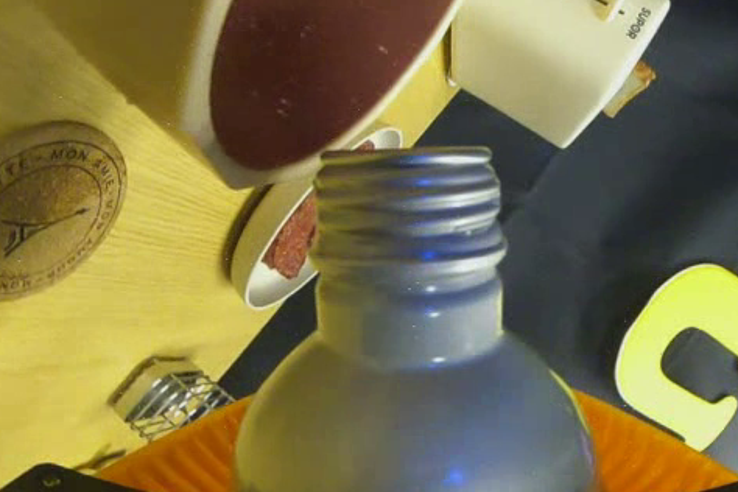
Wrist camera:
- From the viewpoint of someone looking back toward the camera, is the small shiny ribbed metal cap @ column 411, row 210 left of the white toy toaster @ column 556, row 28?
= no
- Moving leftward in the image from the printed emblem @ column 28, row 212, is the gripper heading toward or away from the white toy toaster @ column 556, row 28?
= away from
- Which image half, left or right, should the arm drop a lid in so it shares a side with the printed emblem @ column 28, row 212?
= left
